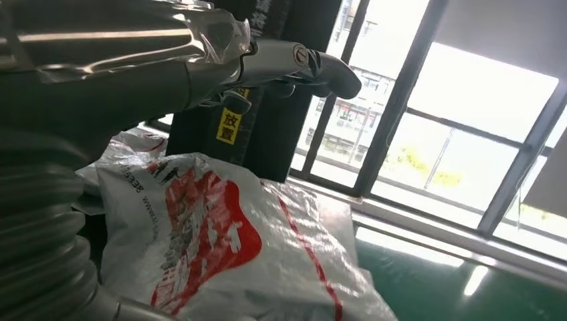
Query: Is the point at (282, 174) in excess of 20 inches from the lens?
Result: no
